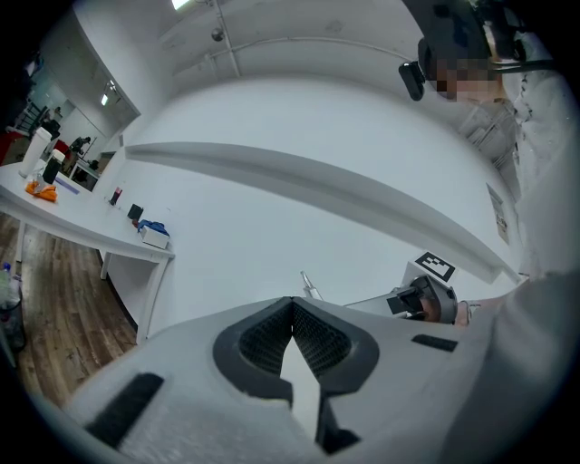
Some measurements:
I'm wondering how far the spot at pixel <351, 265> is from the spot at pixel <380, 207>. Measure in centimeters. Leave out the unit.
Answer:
38.9
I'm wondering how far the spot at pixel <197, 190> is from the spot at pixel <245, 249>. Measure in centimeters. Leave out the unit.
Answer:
58.7
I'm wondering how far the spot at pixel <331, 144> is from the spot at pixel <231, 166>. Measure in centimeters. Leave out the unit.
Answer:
67.4
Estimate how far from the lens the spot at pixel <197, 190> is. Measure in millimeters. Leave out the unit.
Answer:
831
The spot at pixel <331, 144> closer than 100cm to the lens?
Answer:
Yes.
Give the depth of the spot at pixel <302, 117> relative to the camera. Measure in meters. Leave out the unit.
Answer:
0.757
